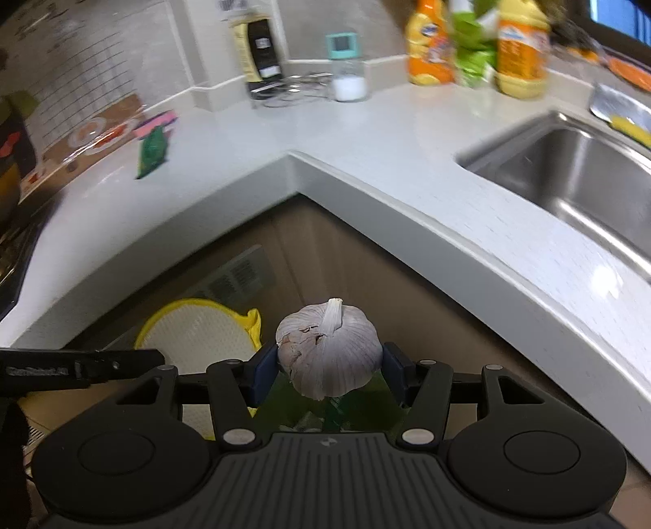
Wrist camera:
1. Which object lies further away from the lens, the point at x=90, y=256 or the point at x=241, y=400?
point at x=90, y=256
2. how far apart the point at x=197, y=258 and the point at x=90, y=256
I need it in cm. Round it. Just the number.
14
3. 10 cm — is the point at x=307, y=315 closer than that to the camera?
No.
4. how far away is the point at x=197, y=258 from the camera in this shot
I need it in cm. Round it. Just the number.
34
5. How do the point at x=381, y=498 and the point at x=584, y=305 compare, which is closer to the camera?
point at x=381, y=498
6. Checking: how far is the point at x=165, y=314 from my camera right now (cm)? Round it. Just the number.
21
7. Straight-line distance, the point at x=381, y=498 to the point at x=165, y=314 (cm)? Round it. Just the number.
21
